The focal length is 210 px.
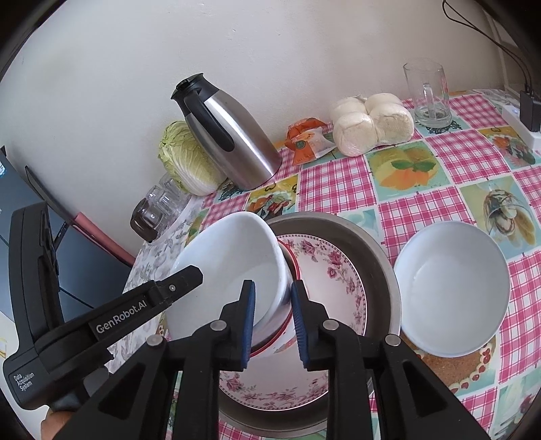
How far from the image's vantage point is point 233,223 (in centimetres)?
17.4

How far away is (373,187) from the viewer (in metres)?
0.269

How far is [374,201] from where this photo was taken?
0.840 ft

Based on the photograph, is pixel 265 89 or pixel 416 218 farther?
pixel 265 89

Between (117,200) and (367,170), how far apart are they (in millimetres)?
1119

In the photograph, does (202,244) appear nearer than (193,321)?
No

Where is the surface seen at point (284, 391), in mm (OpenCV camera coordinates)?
(14, 141, 145)

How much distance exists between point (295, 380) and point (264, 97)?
566 millimetres

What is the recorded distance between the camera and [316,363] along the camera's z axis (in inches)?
2.51

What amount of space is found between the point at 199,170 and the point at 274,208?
0.231m

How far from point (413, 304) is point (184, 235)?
509mm

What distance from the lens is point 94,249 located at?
3.503ft

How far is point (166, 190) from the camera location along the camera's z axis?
1.780 ft

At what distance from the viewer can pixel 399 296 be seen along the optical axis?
0.127 m

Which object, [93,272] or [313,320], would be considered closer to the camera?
[313,320]

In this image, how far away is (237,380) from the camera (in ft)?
0.553

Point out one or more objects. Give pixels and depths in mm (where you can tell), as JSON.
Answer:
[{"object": "bowl", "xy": [233, 267], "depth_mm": 186}, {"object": "glass mug", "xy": [429, 95]}, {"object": "red-rimmed cup", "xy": [293, 270]}, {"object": "steel basin", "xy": [372, 250], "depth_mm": 161}, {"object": "power strip", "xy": [528, 136]}, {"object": "floral plate", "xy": [331, 267], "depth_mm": 193}]

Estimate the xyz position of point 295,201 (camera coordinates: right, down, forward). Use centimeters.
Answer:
(4.2, -5.2, 34.3)
